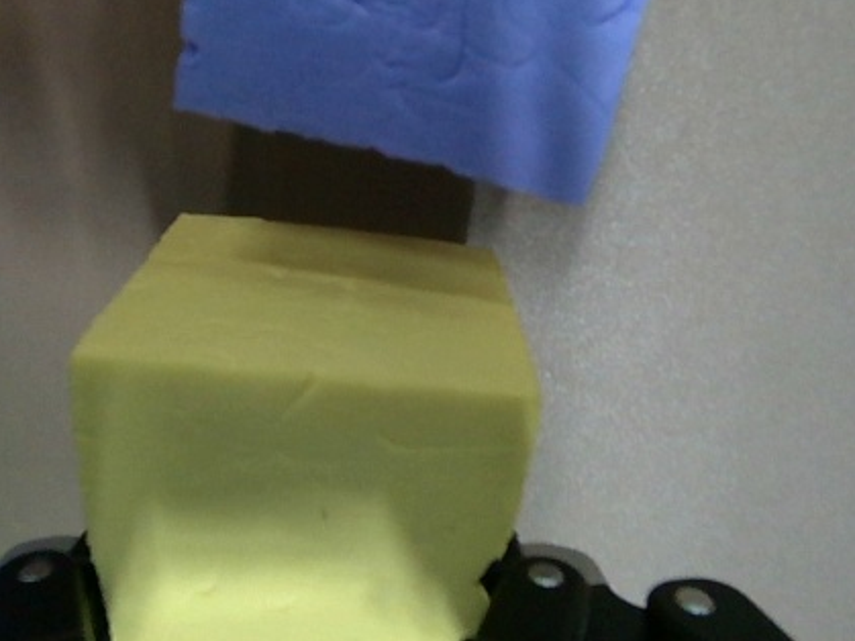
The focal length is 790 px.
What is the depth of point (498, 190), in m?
0.170
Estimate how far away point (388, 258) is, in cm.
15.0
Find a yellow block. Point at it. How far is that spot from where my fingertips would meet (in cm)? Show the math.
Where the fingertips would meet: pixel (313, 524), depth ≈ 16.4 cm
Yellow block: pixel (305, 401), depth ≈ 10.5 cm
Forward = object depth − fingertip depth = 10.5 − 16.4 = -5.9 cm
Right of the fingertips ≈ 0.3 cm
Down from the fingertips ≈ -3.9 cm
Distance = √(forward² + right² + down²) = √((-5.9)² + 0.3² + (-3.9)²) = 7.1 cm
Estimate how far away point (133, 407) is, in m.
0.106
